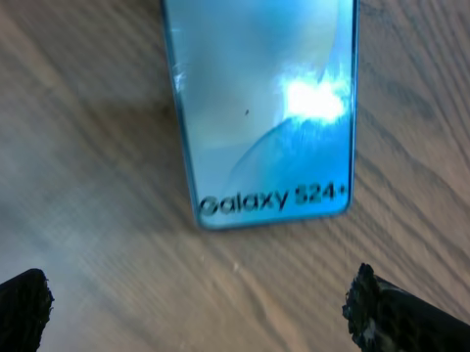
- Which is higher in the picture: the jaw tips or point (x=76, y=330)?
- the jaw tips
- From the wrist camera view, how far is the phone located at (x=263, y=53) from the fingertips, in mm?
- 93 mm
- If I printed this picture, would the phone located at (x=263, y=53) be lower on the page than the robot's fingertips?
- no
